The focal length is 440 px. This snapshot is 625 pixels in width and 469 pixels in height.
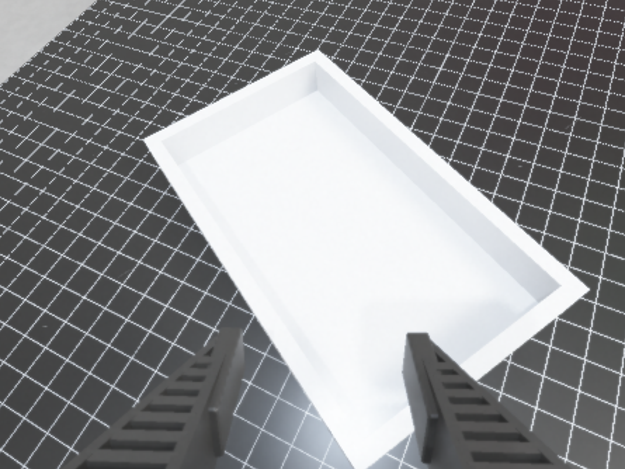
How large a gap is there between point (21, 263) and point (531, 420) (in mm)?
236

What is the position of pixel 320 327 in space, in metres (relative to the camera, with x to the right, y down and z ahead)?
(0.003, 0.039, 0.183)

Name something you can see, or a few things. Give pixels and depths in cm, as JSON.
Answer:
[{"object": "tray", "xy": [356, 245], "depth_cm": 20.1}]

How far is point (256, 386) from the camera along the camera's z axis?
0.176m

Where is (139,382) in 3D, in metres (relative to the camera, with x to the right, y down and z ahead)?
(-0.071, 0.061, 0.180)

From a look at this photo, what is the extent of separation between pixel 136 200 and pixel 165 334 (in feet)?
0.255

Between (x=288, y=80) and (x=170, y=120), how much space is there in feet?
0.245

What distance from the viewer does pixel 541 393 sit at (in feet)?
0.546

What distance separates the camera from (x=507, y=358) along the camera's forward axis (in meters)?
0.174

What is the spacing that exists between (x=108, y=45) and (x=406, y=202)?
9.16 inches

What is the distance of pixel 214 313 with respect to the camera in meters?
0.193

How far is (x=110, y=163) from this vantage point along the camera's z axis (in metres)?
0.242

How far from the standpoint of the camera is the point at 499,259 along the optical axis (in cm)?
18.8

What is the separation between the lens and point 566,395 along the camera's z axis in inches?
6.51

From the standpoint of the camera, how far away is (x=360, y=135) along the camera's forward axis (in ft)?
0.769

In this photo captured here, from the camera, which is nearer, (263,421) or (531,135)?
(263,421)

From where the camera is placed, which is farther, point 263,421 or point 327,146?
point 327,146
